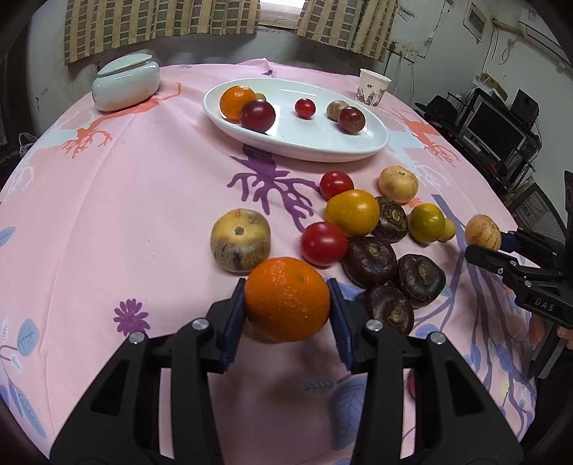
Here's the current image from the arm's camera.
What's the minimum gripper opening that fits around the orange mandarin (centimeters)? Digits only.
4
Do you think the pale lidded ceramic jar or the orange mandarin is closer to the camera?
orange mandarin
